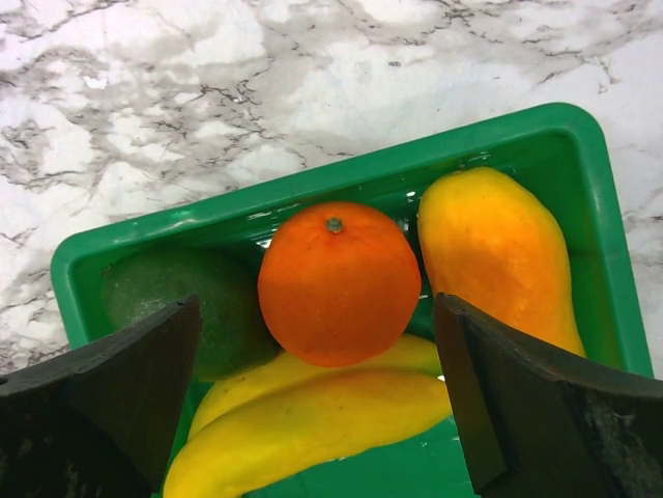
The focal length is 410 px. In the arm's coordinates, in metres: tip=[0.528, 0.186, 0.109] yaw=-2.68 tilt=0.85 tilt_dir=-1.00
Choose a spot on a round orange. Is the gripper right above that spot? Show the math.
Round orange: at (339, 279)
Going straight down, the gripper lands at: (323, 301)
Offset right in the picture ≈ 0.006 m
Offset up in the picture ≈ 0.008 m
Picture right, in the arm's axes = (cos(yaw), sin(yaw)) = (cos(-2.68), sin(-2.68)) = (-0.895, -0.445)
Picture up, in the arm's axes = (-sin(yaw), cos(yaw)) = (0.445, -0.895)
Move = offset right · picture right + offset up · picture up = 0.006 · (-0.895, -0.445) + 0.008 · (0.445, -0.895) = (-0.002, -0.010) m
Goal = tip + move = (0.528, 0.186) + (-0.002, -0.010) = (0.526, 0.176) m
Distance to move = √((-0.002)² + (-0.010)²) = 0.010 m
Lined up (within 0.02 m)? 0.010 < 0.02, so yes
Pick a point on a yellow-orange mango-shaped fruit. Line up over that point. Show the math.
Yellow-orange mango-shaped fruit: at (493, 246)
Going straight down, the gripper lands at: (323, 301)
Offset right in the picture ≈ 0.069 m
Offset up in the picture ≈ 0.020 m
Picture right, in the arm's axes = (cos(yaw), sin(yaw)) = (cos(-2.68), sin(-2.68)) = (-0.895, -0.445)
Picture up, in the arm's axes = (-sin(yaw), cos(yaw)) = (0.445, -0.895)
Move = offset right · picture right + offset up · picture up = 0.069 · (-0.895, -0.445) + 0.020 · (0.445, -0.895) = (-0.053, -0.049) m
Goal = tip + move = (0.528, 0.186) + (-0.053, -0.049) = (0.475, 0.137) m
Distance to move = √((-0.053)² + (-0.049)²) = 0.072 m
Lined up to begin with (within 0.02 m)? 0.072 ≥ 0.02, so no
